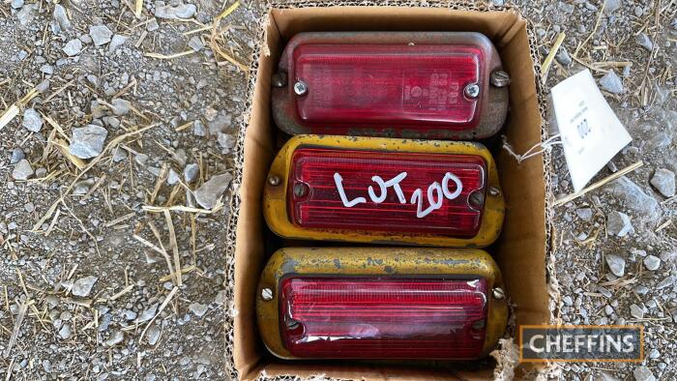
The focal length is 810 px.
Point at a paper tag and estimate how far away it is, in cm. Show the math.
Location: (586, 128)
Opposite edges: (576, 73), (595, 174)
Apparent size = √((595 − 576)² + (174 − 73)²) = 103 px
True size ≈ 7.4 cm
Distance from the camera = focal length × true size / apparent size = 810 × 7.4 / 103 = 58.2 cm
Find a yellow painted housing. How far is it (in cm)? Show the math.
Location: (374, 269)
Opposite edges: (258, 284), (500, 275)
Apparent size = √((500 − 258)² + (284 − 275)²) = 242 px
True size ≈ 15.5 cm
Distance from the camera = focal length × true size / apparent size = 810 × 15.5 / 242 = 51.9 cm
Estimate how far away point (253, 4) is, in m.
0.680
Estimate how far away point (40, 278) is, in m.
0.638
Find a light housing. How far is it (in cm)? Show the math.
Location: (380, 304)
Opposite edges: (256, 304), (506, 304)
Apparent size = 506 − 256 = 250 px
True size ≈ 15.5 cm
Distance from the camera = focal length × true size / apparent size = 810 × 15.5 / 250 = 50.2 cm
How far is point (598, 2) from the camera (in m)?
0.687
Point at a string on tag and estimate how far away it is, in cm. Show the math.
Location: (532, 149)
Opposite edges: (506, 151), (561, 142)
Apparent size = √((561 − 506)² + (151 − 142)²) = 56 px
True size ≈ 3.5 cm
Distance from the camera = focal length × true size / apparent size = 810 × 3.5 / 56 = 50.6 cm
